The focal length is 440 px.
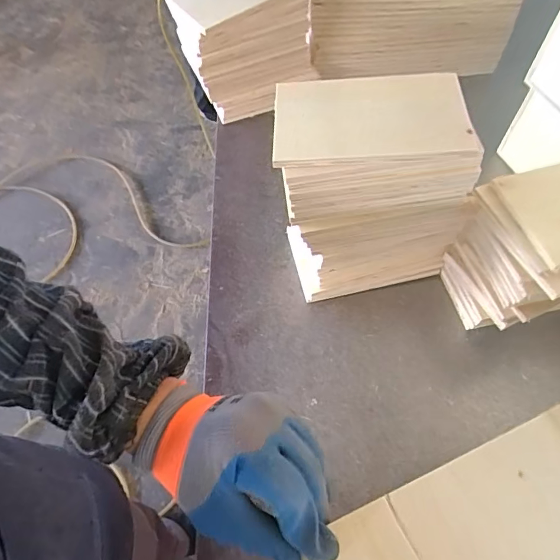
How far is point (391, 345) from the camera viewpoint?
55.5 cm

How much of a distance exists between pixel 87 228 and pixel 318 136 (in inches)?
56.11

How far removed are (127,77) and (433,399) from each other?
6.890 feet

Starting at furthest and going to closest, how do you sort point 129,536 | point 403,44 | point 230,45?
1. point 403,44
2. point 230,45
3. point 129,536

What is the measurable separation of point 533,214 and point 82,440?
44.6 cm

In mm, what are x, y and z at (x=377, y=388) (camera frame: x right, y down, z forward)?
(116, 130, 528)

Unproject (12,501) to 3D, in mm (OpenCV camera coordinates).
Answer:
(-253, 209, 416)

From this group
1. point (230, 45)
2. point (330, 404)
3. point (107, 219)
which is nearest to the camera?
point (330, 404)

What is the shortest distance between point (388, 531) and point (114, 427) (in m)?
0.194

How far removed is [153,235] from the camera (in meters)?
1.645

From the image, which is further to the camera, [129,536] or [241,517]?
[129,536]

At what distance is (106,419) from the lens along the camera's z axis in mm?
297

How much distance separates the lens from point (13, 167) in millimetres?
1799

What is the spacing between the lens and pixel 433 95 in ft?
1.427

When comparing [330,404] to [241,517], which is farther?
[330,404]

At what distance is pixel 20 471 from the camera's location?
0.448 meters

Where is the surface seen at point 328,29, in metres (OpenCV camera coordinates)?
(0.082, -0.427, 0.752)

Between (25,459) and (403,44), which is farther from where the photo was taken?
(403,44)

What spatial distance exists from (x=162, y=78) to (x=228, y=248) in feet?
5.547

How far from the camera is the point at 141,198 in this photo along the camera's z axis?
171.5cm

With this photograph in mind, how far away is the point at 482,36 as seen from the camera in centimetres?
79.9

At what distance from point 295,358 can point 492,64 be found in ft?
2.323

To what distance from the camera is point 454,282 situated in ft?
1.871
